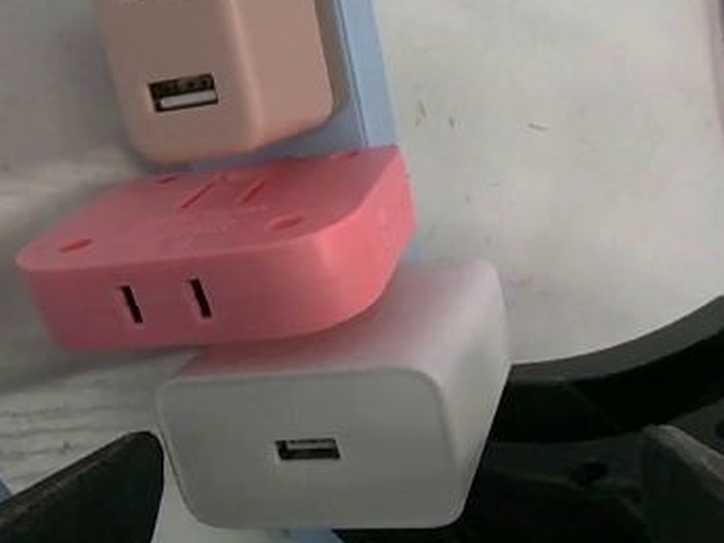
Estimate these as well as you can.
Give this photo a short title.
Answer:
Three adapters in a row
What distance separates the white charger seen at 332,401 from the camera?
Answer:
The white charger seen at 332,401 sits about 13.5cm away.
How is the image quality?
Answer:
Slightly soft, with dim lighting
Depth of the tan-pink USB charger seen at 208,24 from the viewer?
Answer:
Depth: 13.4cm.
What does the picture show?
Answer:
Three plug adapters, one beige-pink, one pink and one white, sit in a row on a light blue strip over a pale surface, with dark gripper parts at the bottom.
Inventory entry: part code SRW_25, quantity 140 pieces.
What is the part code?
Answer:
The part code is SRW_25.
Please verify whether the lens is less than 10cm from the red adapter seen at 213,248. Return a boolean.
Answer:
False
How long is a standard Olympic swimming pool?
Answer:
A standard Olympic swimming pool is 50 metres long.
